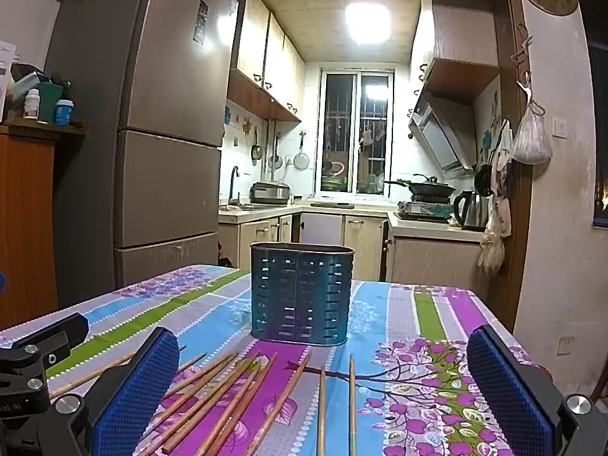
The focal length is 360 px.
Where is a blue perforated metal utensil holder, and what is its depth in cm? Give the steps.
Location: (300, 285)
Opposite edges: (252, 290), (349, 296)
Apparent size = sqrt((349 - 252)^2 + (296 - 290)^2) = 97 px
Actual size ≈ 14.3 cm
Distance from the camera = focal length * actual size / apparent size = 360 * 14.3 / 97 = 53.1 cm
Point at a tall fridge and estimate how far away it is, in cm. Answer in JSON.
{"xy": [142, 49], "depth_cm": 89.3}
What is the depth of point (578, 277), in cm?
131.9
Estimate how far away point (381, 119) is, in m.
3.669
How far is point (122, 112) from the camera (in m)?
0.906
